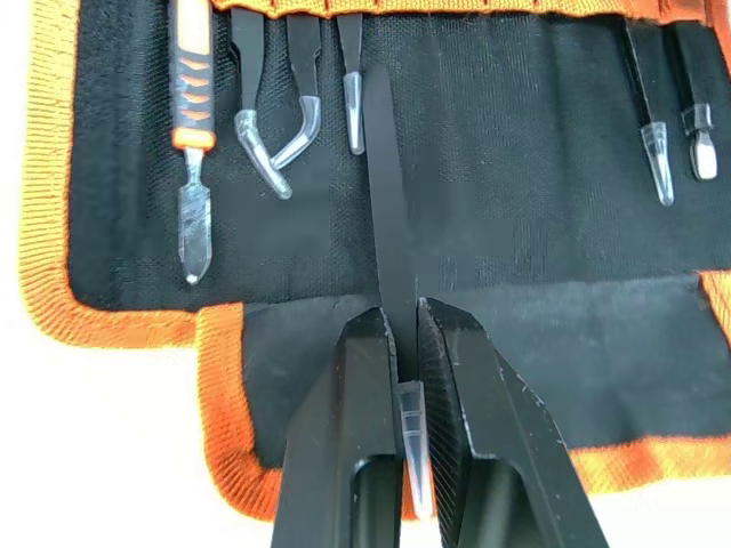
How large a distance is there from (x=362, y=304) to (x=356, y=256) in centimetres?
1.3

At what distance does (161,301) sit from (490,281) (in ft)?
0.28

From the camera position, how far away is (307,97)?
0.12m

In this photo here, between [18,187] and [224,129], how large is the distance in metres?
0.05

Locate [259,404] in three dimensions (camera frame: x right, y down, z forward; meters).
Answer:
(-0.025, 0.032, 0.109)

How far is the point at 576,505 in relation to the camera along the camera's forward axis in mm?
53

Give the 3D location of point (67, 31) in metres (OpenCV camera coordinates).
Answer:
(-0.074, -0.060, 0.111)

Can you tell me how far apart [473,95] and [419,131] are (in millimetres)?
21

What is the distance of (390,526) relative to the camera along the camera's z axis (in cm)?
6.2

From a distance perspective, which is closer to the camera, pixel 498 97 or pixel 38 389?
pixel 38 389

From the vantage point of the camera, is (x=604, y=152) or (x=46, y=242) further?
(x=604, y=152)

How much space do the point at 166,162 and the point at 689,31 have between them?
166 millimetres

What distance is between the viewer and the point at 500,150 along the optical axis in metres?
0.13

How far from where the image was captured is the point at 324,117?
12.4 centimetres

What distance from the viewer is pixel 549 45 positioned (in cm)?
13.8

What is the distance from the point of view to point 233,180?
0.12 m

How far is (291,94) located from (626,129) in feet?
0.34

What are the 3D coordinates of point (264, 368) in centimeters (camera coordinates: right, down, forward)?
(-2.4, 2.3, 11.0)

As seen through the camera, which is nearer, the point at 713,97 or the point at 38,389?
the point at 38,389

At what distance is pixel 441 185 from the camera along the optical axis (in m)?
0.13

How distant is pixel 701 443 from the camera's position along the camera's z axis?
0.392ft
